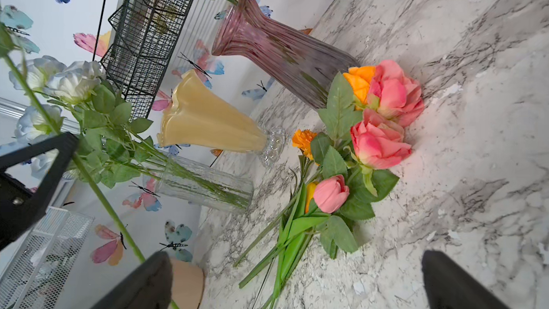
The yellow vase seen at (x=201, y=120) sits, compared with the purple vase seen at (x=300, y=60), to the left in the photo.
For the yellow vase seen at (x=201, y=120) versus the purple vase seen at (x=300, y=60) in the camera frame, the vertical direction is down.
